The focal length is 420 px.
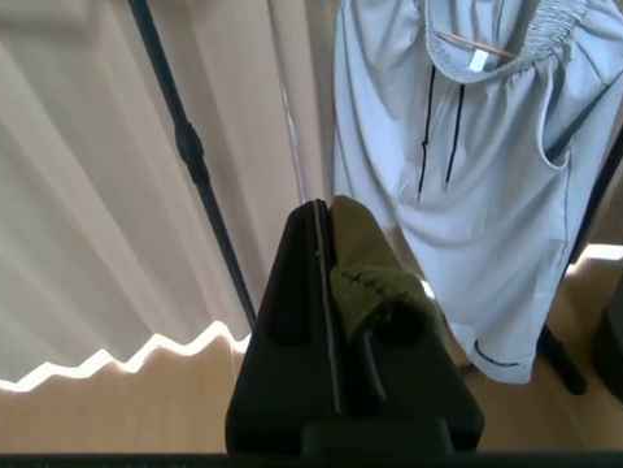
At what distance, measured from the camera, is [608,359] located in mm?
1047

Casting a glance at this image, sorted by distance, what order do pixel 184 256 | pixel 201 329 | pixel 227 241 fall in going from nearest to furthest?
pixel 227 241
pixel 184 256
pixel 201 329

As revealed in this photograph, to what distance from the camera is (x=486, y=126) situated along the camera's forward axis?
597 millimetres

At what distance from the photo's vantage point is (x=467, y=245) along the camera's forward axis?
752mm

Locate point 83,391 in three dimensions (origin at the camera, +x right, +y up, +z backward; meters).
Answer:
(-0.697, -0.480, -1.268)

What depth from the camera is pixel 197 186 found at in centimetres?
63.9

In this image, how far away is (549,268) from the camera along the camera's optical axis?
0.631 metres

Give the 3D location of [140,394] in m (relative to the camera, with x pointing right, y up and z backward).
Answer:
(-0.509, -0.475, -1.244)

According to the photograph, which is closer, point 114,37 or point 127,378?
point 114,37

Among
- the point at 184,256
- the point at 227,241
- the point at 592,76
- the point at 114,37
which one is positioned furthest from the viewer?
the point at 184,256

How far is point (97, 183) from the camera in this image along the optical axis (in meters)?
0.798

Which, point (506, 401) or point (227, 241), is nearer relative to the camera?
point (227, 241)

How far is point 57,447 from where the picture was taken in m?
1.157

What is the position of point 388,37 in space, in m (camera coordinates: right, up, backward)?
(0.109, 0.285, -0.618)

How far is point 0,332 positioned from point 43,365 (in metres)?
0.212

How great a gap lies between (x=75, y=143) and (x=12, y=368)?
89.2 centimetres

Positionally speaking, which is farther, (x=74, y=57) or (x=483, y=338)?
(x=483, y=338)

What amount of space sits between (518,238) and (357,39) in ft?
1.289

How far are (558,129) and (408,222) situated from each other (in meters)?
0.321

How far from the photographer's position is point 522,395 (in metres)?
1.096

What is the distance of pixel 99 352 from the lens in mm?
1241

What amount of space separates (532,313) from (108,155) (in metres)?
0.797

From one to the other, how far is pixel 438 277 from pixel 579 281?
2.388ft
